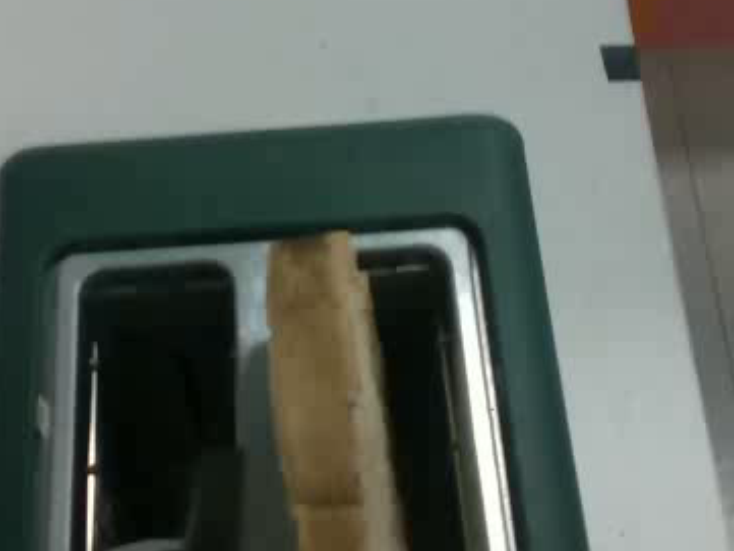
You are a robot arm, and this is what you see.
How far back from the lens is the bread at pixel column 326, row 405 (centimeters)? 21.6 centimeters
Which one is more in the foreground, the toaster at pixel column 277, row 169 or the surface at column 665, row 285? The toaster at pixel column 277, row 169
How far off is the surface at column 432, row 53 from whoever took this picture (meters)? 0.489 meters
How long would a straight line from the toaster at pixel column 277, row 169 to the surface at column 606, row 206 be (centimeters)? 23.1 centimeters
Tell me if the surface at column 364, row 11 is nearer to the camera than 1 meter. Yes
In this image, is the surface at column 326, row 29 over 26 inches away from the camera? No
